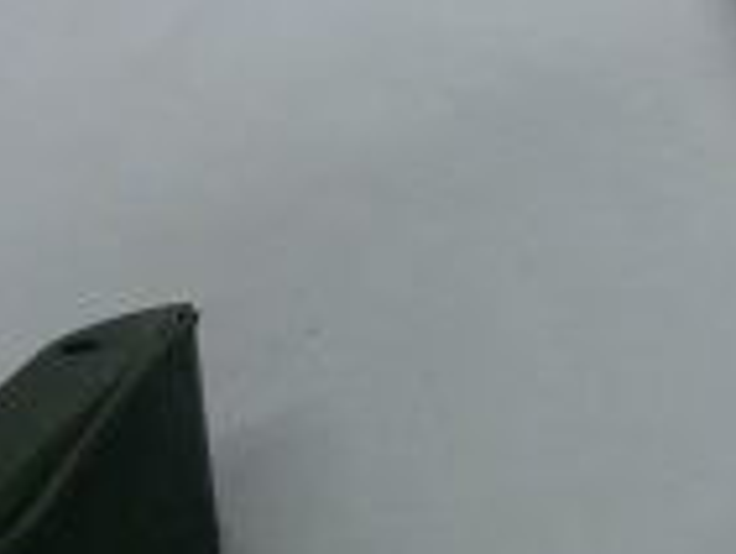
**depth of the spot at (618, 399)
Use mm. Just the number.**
123

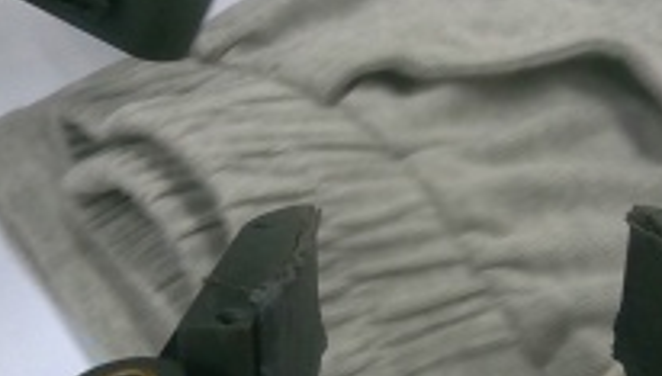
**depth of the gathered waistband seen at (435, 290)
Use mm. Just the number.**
136

